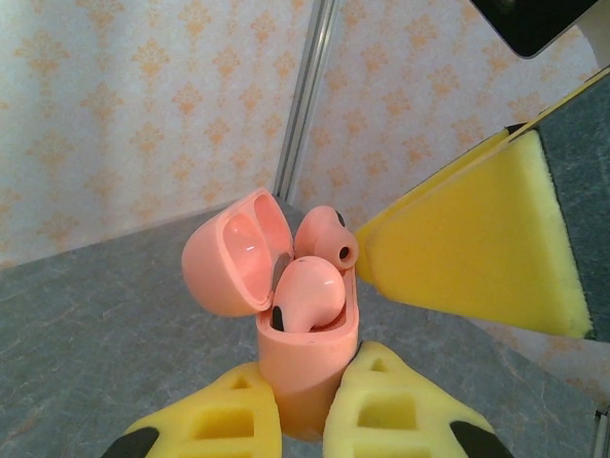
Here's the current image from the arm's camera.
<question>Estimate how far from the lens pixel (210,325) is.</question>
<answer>0.555 metres</answer>
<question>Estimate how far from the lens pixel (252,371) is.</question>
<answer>0.084 metres</answer>
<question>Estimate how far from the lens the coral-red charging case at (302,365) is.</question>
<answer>0.077 metres</answer>
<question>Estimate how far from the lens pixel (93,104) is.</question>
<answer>0.552 metres</answer>
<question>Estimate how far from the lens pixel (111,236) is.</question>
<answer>0.668 metres</answer>
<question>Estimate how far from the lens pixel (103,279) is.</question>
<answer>0.580 metres</answer>
